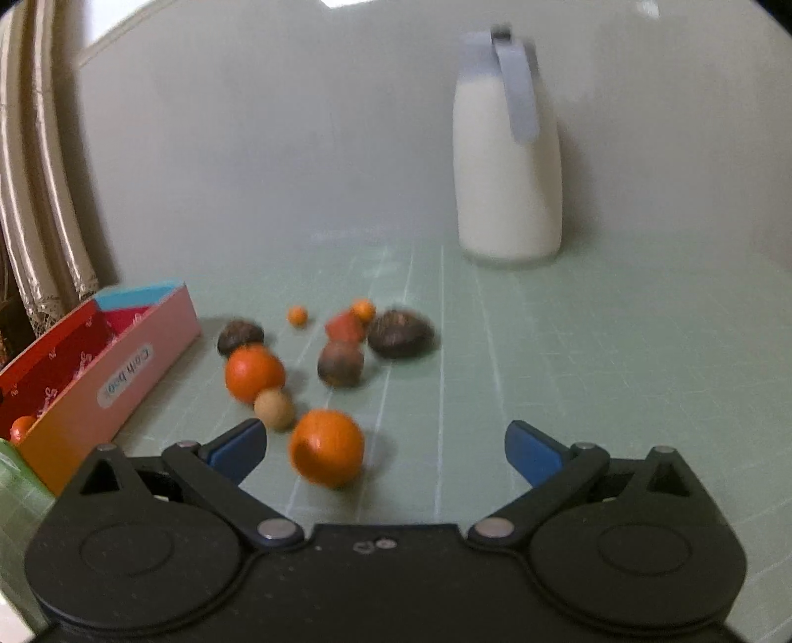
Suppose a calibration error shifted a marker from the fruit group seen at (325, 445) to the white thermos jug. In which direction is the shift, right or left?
right
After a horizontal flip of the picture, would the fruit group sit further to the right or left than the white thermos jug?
right
